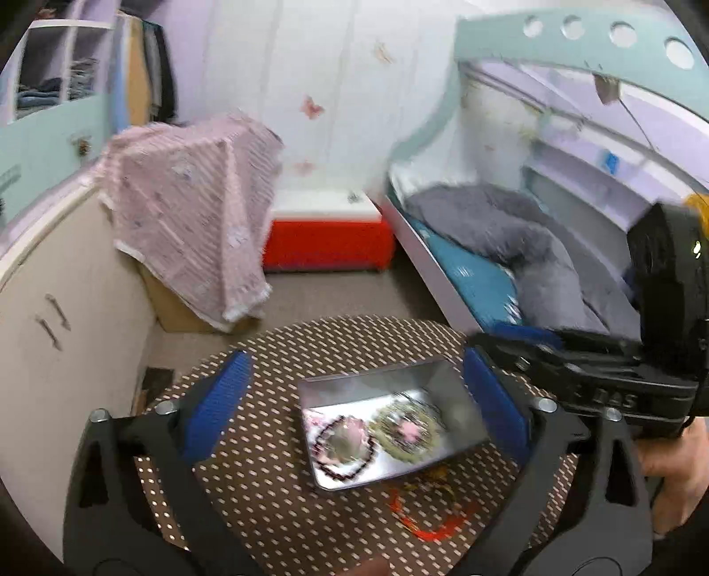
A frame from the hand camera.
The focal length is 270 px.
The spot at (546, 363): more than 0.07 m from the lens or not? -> yep
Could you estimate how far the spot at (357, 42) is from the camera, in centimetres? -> roughly 107.2 cm
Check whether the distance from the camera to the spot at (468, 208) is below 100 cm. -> nope
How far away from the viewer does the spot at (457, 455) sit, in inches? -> roughly 8.7 in
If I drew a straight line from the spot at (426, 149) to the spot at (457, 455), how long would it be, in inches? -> roughly 65.8 in
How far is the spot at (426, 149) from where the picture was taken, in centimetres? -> roughly 154.7 cm
